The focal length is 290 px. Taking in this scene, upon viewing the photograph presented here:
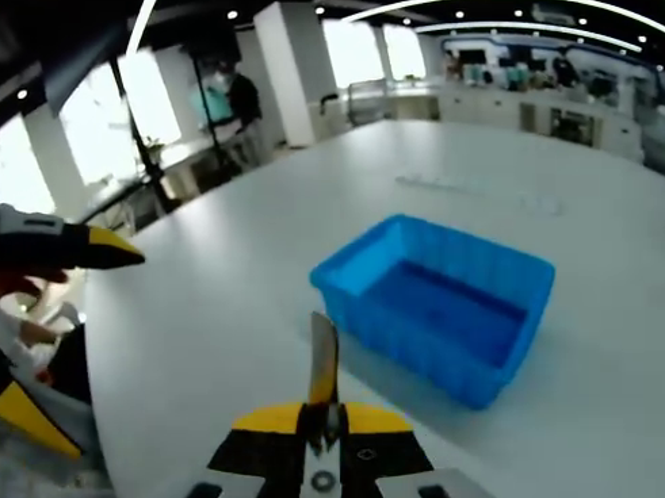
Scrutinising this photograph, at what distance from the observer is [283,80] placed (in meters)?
3.189

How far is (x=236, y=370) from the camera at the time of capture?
226 millimetres

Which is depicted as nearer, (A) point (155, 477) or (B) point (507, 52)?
(A) point (155, 477)

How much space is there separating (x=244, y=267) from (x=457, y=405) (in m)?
0.297

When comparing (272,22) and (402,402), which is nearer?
(402,402)

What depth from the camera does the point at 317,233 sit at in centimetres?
40.0

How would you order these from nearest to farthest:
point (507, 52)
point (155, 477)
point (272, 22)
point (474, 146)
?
point (155, 477)
point (474, 146)
point (272, 22)
point (507, 52)

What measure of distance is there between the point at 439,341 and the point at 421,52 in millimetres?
5938

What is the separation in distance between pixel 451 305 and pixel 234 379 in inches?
7.95

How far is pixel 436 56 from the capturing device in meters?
4.306

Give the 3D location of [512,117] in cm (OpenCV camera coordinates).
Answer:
(144.9, -107.2, 179.2)

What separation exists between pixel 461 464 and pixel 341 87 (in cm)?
457.6

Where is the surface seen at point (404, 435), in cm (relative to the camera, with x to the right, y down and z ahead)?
(2.2, 5.5, 7.1)

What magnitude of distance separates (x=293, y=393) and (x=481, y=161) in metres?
0.570

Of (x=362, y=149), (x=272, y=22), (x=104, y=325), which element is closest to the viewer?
(x=104, y=325)

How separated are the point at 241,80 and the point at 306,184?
195.9 centimetres

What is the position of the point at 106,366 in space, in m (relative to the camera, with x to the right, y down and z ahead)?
(-0.272, 0.139, 0.244)

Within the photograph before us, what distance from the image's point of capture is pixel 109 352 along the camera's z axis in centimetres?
26.4

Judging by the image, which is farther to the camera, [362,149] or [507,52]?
[507,52]

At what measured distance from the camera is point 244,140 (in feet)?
6.733

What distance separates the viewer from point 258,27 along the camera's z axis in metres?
2.927

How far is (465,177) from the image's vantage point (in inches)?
18.68

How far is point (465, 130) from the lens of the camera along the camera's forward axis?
0.798m
